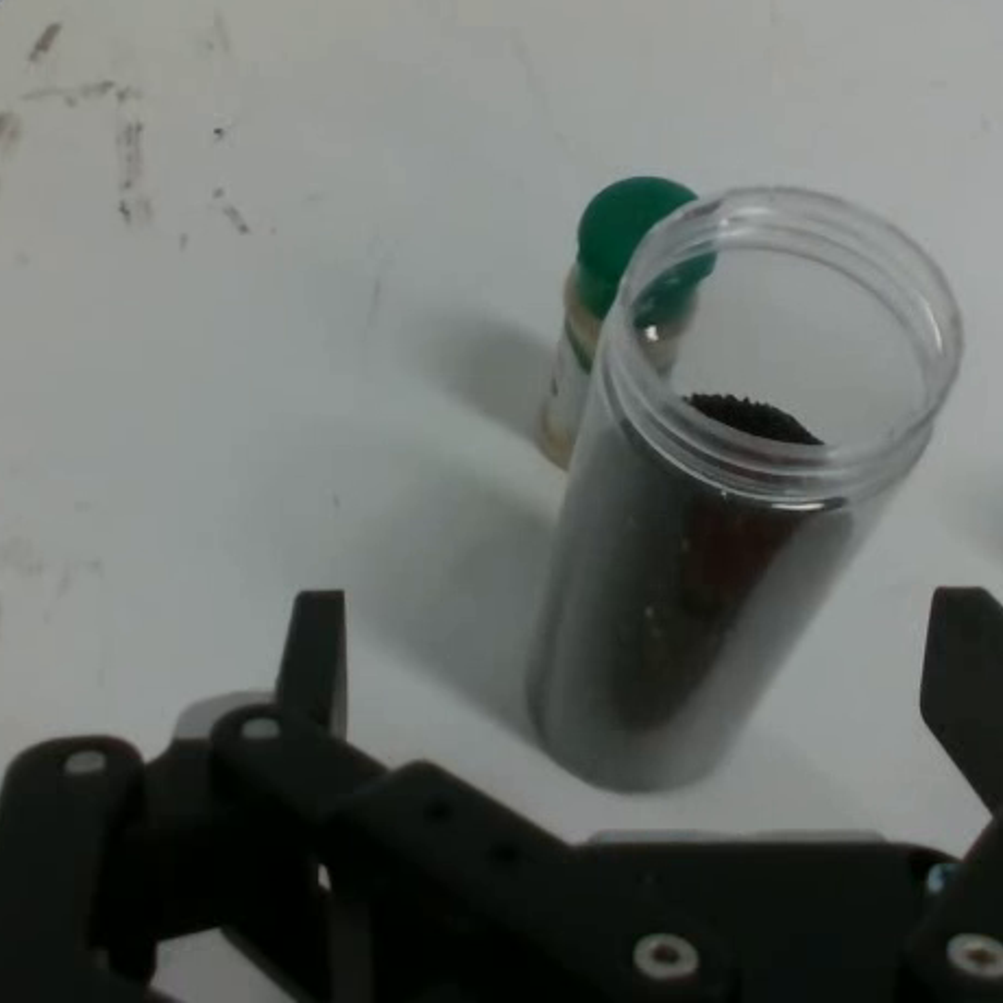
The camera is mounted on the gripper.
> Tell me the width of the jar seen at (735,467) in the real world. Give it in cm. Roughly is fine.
About 6 centimetres.
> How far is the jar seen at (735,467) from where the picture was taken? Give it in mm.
234 millimetres from the camera.
